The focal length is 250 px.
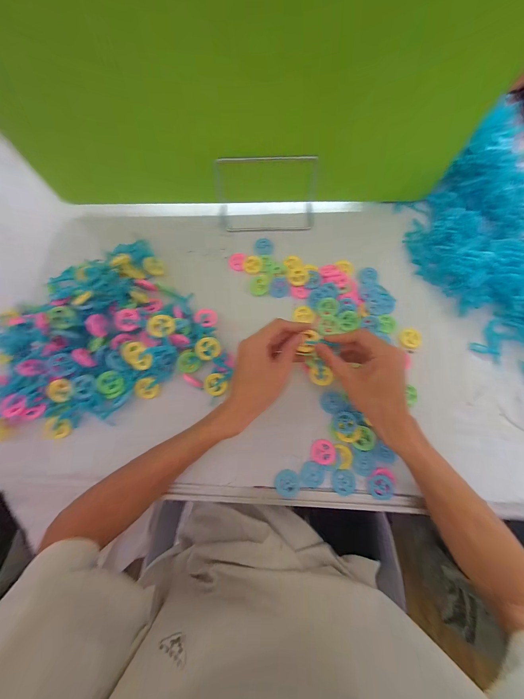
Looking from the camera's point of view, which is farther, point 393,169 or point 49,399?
point 393,169

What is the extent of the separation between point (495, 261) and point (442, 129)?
7.81 inches

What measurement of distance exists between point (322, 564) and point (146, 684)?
0.224 meters

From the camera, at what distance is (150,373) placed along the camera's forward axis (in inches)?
13.29

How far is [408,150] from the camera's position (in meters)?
0.386

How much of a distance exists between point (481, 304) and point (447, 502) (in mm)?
274

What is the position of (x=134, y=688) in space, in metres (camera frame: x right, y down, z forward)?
(-0.094, 0.250, 0.187)

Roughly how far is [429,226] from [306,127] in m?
0.261

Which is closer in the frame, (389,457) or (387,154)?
(389,457)

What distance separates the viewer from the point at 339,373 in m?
0.296

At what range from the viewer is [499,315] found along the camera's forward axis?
0.365 metres

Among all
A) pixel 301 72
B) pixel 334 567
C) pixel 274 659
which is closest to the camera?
pixel 274 659

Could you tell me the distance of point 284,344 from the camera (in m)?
0.301

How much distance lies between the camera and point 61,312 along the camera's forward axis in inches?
13.39

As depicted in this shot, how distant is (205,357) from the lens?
334 mm

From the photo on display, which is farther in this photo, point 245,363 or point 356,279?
point 356,279

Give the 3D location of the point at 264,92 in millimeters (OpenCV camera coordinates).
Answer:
(4, -402, 396)

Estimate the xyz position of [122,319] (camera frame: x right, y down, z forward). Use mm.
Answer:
(-189, -41, 343)

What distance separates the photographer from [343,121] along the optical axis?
16.22 inches

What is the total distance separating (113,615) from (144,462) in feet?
0.407

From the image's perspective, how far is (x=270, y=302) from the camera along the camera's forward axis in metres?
0.501

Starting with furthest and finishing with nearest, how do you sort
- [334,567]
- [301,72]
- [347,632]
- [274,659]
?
[301,72]
[334,567]
[347,632]
[274,659]

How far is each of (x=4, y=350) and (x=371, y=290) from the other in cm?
53.1
